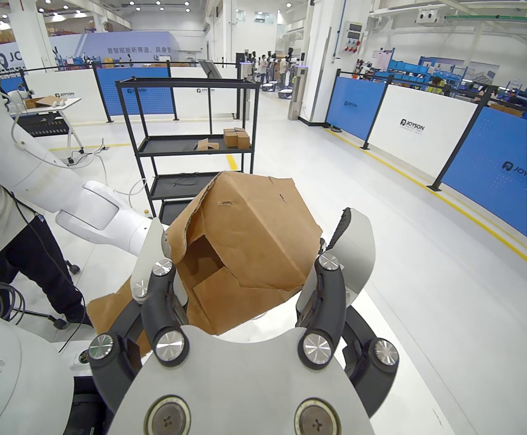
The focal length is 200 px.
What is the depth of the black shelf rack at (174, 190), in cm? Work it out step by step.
Actual size ≈ 75.4 cm
Opposite edges: (134, 150), (254, 152)
Size in the image = sqrt((254 - 134)^2 + (152 - 150)^2) = 120 px
Depth = focal length * actual size / size in the image = 200 * 75.4 / 120 = 125.7 cm
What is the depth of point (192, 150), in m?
1.312
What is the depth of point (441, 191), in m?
2.271
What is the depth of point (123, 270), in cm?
124.4
